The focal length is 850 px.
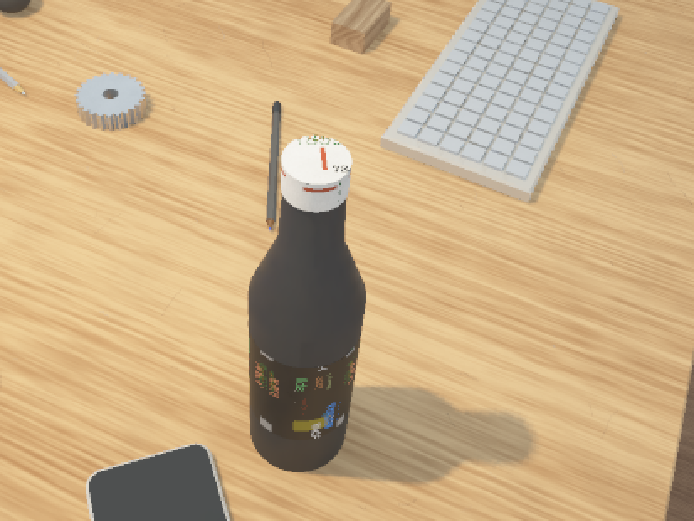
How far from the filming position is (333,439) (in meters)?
0.50

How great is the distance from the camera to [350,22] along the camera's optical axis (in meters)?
0.78

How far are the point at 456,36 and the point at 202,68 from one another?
240 millimetres

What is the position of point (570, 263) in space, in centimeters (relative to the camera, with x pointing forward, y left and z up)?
(64.0, -16.8, -0.2)

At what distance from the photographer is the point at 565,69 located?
76.7 centimetres

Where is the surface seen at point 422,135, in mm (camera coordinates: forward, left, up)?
(695, -62, 103)

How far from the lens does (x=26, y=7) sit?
78.4 cm

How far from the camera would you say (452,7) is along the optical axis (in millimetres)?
849

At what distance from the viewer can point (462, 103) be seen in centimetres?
72.9

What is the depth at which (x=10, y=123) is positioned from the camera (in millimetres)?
691

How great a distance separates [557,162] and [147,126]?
34.5cm

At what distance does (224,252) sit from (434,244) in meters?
0.16

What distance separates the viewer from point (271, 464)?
0.52 m

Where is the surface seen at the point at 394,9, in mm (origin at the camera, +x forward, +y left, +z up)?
(839, -47, 252)

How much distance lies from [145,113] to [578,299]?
1.256 feet

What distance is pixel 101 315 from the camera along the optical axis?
577 millimetres
